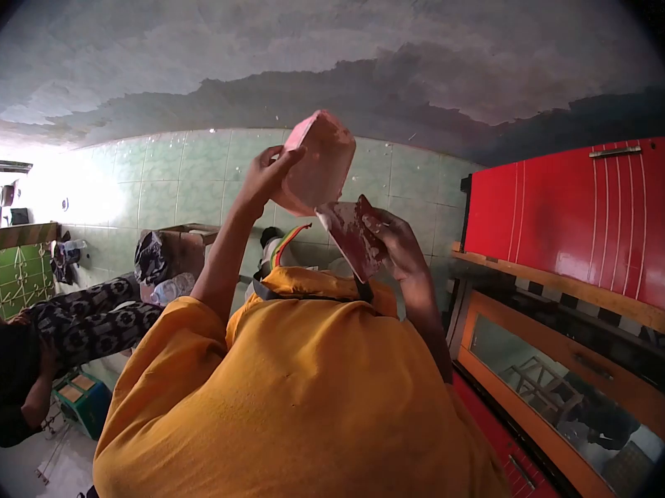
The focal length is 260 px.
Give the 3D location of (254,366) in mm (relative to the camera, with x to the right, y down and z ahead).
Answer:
(-67, 101, 197)

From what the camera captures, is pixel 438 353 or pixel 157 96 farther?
pixel 157 96

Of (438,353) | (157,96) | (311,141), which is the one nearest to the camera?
(438,353)

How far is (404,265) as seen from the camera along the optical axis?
0.39 meters

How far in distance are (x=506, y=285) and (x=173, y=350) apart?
1618 mm

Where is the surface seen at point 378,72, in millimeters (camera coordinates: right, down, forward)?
(149, -552, 649)

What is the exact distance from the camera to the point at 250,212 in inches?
14.03

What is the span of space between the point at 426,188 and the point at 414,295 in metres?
1.08

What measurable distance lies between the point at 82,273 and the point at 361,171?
2.08 m

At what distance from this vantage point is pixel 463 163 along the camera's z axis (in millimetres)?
1322

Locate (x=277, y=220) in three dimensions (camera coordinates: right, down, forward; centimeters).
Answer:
(-28.0, -15.0, 129.0)

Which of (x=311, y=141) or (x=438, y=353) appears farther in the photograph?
(x=311, y=141)

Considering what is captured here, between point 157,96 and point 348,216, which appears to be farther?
point 157,96

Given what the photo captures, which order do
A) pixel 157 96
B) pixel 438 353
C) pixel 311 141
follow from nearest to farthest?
pixel 438 353 → pixel 311 141 → pixel 157 96

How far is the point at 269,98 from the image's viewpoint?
35.22 inches

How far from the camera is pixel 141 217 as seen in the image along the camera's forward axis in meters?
1.22

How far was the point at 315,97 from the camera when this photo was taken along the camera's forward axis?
88.0 cm

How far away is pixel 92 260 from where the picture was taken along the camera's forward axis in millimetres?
1187

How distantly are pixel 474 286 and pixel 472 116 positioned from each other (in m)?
0.88

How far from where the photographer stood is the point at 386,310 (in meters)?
0.48

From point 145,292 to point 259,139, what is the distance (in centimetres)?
93.7

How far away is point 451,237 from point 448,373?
1119 mm

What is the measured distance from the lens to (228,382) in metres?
0.17
